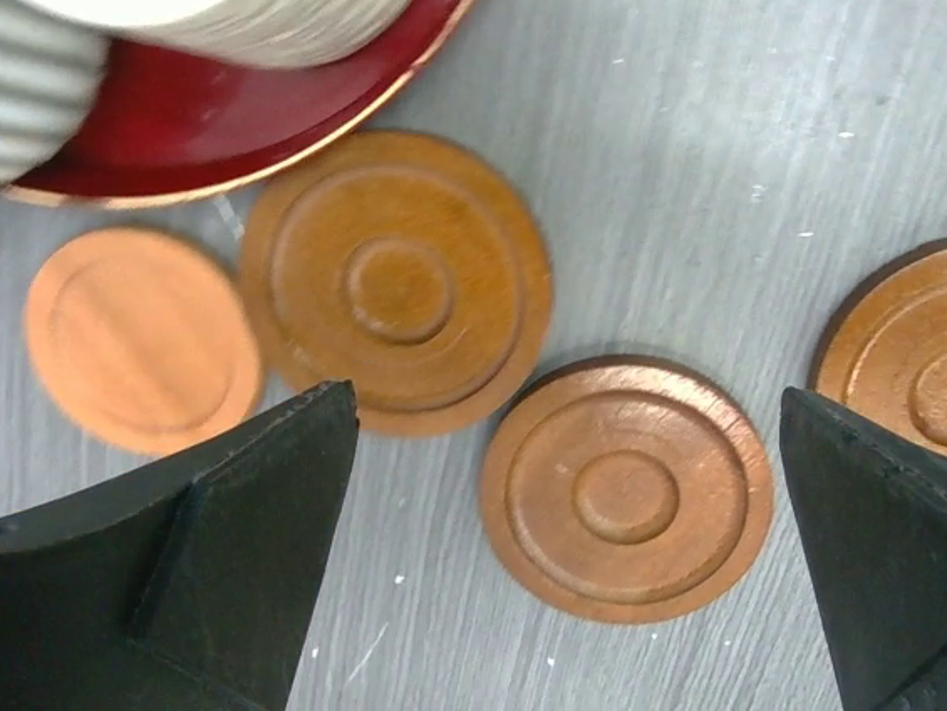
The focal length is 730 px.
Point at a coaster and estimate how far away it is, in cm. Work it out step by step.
Position in the image: (624, 480)
Opposite edges: (481, 490), (771, 490)
Apparent size = 771 − 481 = 290 px
Real size ≈ 10.8 cm
Depth = focal length × real size / apparent size = 730 × 10.8 / 290 = 27.2 cm
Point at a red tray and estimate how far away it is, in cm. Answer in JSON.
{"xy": [200, 124], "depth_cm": 24.3}
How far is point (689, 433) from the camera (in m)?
0.263
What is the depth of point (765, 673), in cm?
30.1
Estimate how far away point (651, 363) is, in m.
0.259
